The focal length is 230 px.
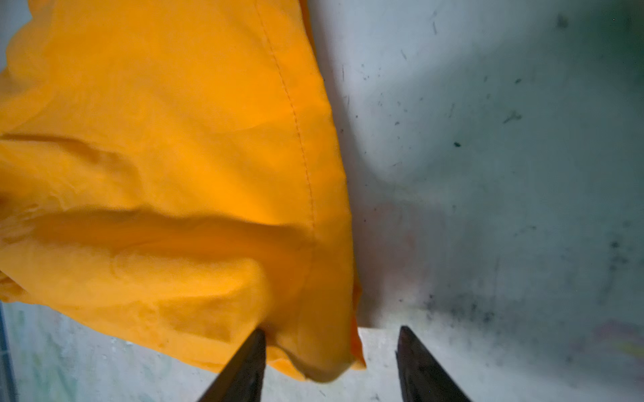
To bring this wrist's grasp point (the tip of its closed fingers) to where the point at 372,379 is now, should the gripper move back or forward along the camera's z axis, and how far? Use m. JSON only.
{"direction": "forward", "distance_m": 0.029}

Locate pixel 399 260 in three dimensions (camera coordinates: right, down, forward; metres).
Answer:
(0.036, 0.024, 0.112)

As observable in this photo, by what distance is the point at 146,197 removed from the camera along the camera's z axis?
15.9 cm

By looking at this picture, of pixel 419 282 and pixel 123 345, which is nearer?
pixel 419 282

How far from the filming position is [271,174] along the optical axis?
120 millimetres

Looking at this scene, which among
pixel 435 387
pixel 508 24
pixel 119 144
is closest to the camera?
pixel 435 387

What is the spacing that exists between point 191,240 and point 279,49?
112 millimetres

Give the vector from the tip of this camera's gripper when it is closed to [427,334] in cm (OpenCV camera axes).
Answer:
(4.9, 0.7, 1.5)

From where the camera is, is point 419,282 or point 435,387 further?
point 419,282

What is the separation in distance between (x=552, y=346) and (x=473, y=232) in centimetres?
5.0

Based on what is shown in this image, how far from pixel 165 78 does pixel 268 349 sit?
6.21 inches

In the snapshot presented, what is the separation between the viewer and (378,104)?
0.110 metres

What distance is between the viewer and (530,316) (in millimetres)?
91

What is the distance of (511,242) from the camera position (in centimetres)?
9.3

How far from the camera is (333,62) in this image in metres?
0.116

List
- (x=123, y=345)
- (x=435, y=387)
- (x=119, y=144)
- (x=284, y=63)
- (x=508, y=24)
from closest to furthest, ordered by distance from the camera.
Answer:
(x=435, y=387) < (x=508, y=24) < (x=284, y=63) < (x=119, y=144) < (x=123, y=345)

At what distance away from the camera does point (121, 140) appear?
0.541 ft

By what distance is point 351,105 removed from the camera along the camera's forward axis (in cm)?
11.5

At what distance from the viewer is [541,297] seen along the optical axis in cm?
9.0

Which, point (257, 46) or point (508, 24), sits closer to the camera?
point (508, 24)

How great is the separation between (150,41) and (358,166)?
0.150 meters

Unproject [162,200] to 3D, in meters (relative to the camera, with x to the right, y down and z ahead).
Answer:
(-0.111, -0.005, 0.153)

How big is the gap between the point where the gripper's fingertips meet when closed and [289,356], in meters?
0.018

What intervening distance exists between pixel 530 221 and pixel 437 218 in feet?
0.108

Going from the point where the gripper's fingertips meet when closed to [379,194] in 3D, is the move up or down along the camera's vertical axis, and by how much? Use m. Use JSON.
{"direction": "up", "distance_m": 0.057}

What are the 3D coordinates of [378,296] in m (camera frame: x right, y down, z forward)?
(0.027, 0.044, 0.118)

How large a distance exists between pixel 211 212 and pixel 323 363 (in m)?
0.099
